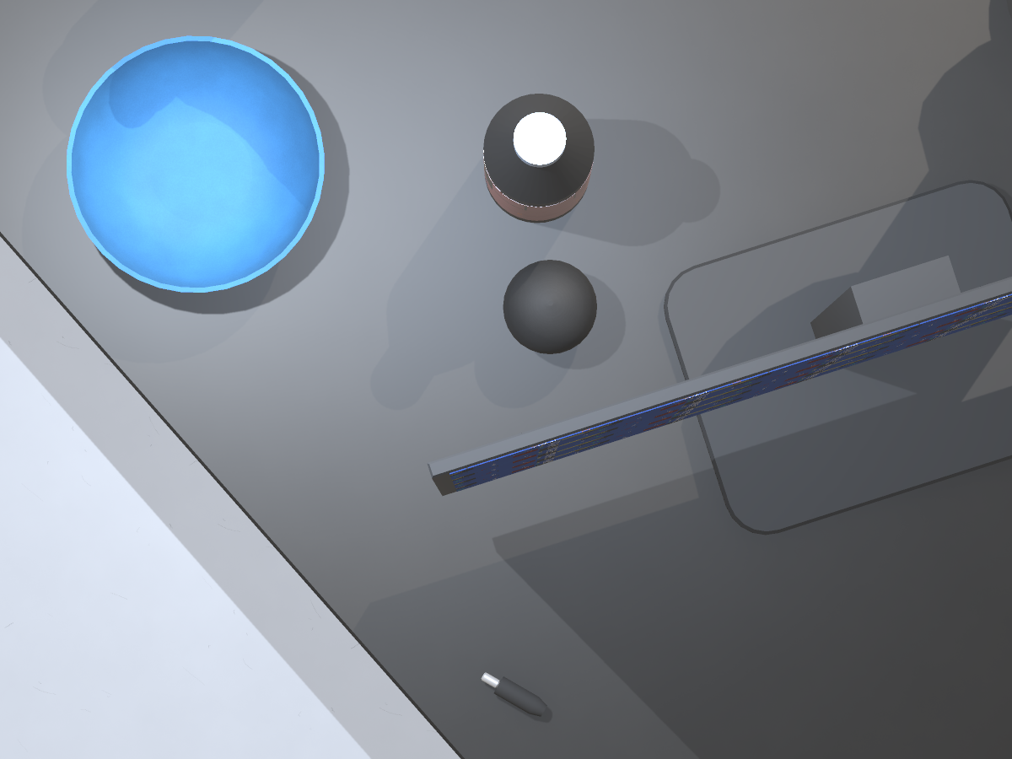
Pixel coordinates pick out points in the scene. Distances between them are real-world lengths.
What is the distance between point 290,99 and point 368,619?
31.7 centimetres

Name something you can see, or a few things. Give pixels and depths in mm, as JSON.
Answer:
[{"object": "monitor", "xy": [841, 411], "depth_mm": 2310}, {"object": "bottle", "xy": [538, 158], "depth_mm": 2167}]

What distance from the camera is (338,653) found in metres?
2.963

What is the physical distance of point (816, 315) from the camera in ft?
7.591

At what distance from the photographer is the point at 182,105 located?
7.628ft

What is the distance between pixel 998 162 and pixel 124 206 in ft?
1.750

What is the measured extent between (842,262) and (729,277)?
6.9 centimetres

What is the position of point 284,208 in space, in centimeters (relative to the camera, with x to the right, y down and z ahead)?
(-13.4, -10.3, 231.0)

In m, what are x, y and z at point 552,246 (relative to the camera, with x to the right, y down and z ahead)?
(0.029, -0.081, 2.326)

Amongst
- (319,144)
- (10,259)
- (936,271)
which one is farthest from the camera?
(10,259)

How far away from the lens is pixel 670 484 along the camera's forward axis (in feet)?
7.604

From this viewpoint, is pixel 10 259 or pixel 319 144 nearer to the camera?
pixel 319 144

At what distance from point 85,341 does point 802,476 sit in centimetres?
84.4

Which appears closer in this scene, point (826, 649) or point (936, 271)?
point (936, 271)

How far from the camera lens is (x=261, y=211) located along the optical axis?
232.0 centimetres

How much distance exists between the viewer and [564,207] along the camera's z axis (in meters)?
2.276

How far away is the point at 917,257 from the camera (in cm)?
231.6

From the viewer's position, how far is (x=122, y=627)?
2964mm
